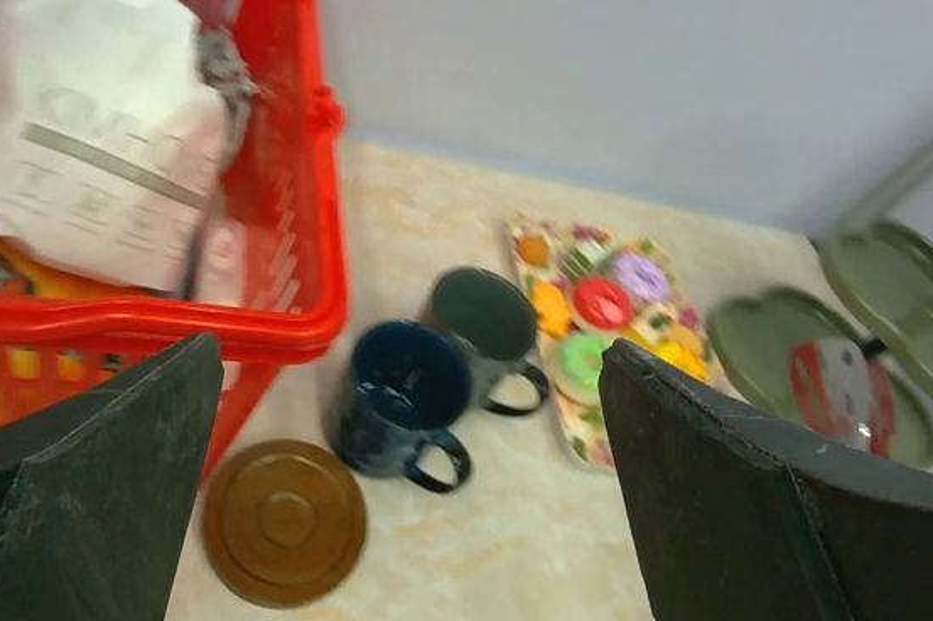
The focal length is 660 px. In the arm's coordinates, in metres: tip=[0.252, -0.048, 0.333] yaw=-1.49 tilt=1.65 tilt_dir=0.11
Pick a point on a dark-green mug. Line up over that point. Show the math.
Dark-green mug: pixel (488, 319)
Going straight down, the gripper lands: below the image
Gap right in the image ≈ 0.157 m
Gap up in the image ≈ 0.261 m
Image right, in the arm's axes = (cos(yaw), sin(yaw)) = (cos(-1.49), sin(-1.49)) = (0.081, -0.997)
Image up, in the arm's axes = (-sin(yaw), cos(yaw)) = (0.997, 0.081)
Move = gap right * image right + gap up * image up = 0.157 * (0.081, -0.997) + 0.261 * (0.997, 0.081) = (0.273, -0.135) m
New position = tip + move = (0.252, -0.048) + (0.273, -0.135) = (0.525, -0.183) m
Length of the move = sqrt(0.273^2 + (-0.135)^2) = 0.305 m
Already lined up (within 0.02 m)? 0.305 >= 0.02, so no
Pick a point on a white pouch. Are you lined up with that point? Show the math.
White pouch: pixel (83, 159)
Going straight down, the gripper lands: below the image
Gap right in the image ≈ -0.127 m
Gap up in the image ≈ 0.168 m
Image right, in the arm's axes = (cos(yaw), sin(yaw)) = (cos(-1.49), sin(-1.49)) = (0.081, -0.997)
Image up, in the arm's axes = (-sin(yaw), cos(yaw)) = (0.997, 0.081)
Move = gap right * image right + gap up * image up = -0.127 * (0.081, -0.997) + 0.168 * (0.997, 0.081) = (0.157, 0.140) m
New position = tip + move = (0.252, -0.048) + (0.157, 0.140) = (0.409, 0.092) m
Length of the move = sqrt(0.157^2 + 0.140^2) = 0.210 m
Lined up (within 0.02 m)? 0.210 >= 0.02, so no
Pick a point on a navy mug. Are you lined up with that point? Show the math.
Navy mug: pixel (405, 388)
Going straight down, the gripper lands: below the image
Gap right in the image ≈ 0.099 m
Gap up in the image ≈ 0.204 m
Image right, in the arm's axes = (cos(yaw), sin(yaw)) = (cos(-1.49), sin(-1.49)) = (0.081, -0.997)
Image up, in the arm's axes = (-sin(yaw), cos(yaw)) = (0.997, 0.081)
Move = gap right * image right + gap up * image up = 0.099 * (0.081, -0.997) + 0.204 * (0.997, 0.081) = (0.211, -0.082) m
New position = tip + move = (0.252, -0.048) + (0.211, -0.082) = (0.463, -0.130) m
Length of the move = sqrt(0.211^2 + (-0.082)^2) = 0.226 m
Lined up (within 0.02 m)? 0.226 >= 0.02, so no
